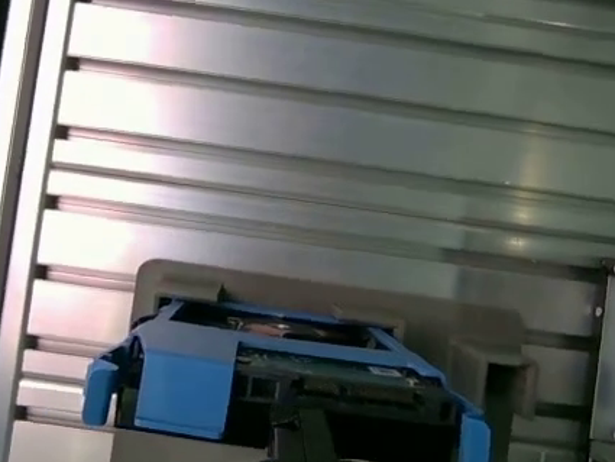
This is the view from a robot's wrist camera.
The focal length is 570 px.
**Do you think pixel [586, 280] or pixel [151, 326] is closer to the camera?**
pixel [151, 326]

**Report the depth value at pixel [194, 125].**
319 millimetres

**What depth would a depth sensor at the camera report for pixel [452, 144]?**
332 millimetres

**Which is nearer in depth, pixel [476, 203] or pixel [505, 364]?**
pixel [505, 364]

